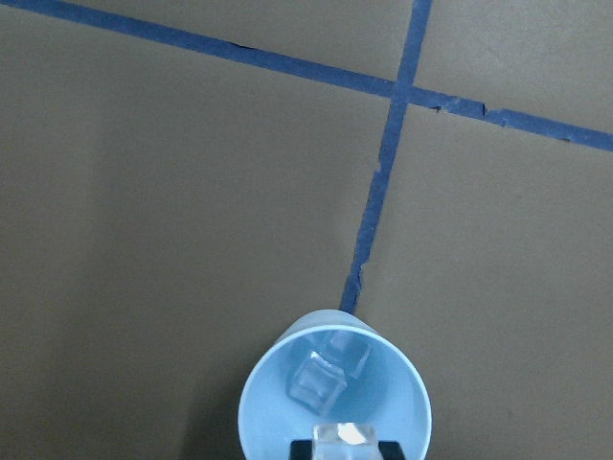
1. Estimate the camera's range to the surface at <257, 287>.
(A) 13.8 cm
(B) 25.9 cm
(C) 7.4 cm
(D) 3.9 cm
B
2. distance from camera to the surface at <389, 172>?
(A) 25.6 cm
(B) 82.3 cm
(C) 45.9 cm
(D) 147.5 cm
A
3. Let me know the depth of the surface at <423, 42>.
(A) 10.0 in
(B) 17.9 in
A
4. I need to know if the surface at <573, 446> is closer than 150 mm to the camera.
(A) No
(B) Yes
A
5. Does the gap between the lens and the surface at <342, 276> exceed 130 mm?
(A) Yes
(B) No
A
